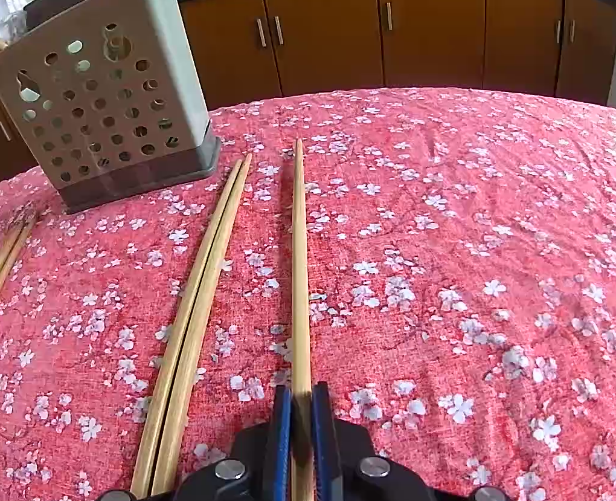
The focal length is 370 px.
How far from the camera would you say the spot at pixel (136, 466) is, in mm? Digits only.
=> 108
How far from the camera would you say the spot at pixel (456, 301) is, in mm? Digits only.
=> 146
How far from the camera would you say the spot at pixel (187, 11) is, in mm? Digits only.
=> 1016
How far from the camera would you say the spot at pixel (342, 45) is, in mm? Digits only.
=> 1164
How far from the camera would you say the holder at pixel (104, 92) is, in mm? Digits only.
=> 190
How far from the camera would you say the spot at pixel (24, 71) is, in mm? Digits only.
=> 162
